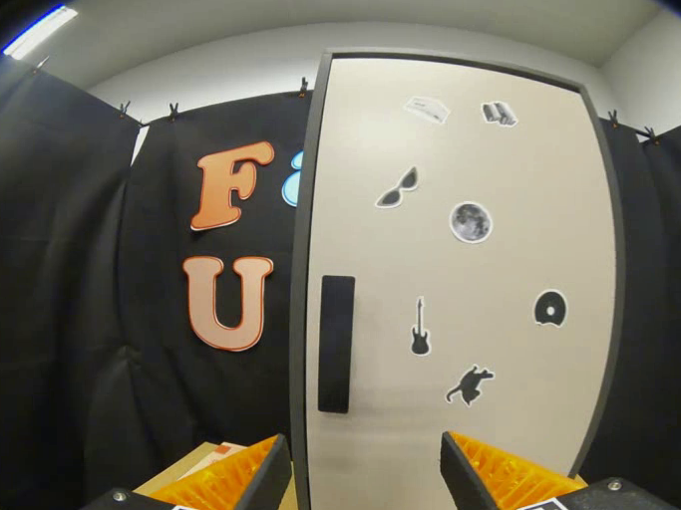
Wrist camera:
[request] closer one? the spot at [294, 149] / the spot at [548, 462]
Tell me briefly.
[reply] The nearer one is the spot at [548, 462].
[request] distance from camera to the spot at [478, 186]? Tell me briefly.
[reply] The depth is 12.6 in.
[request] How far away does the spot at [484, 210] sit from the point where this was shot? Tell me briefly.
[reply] I'd estimate 12.4 in.
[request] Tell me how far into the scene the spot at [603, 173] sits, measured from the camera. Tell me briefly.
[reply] It's about 11.8 in away.
